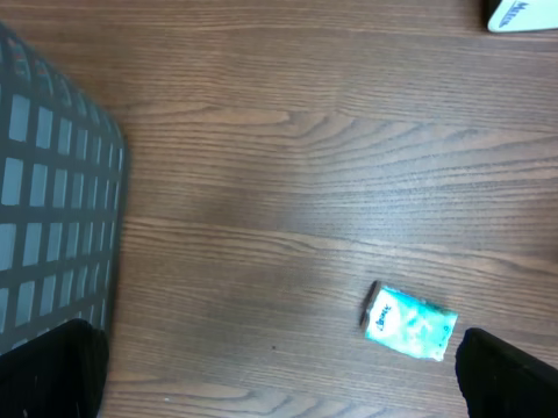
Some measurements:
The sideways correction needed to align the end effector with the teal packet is 11.8 cm right.
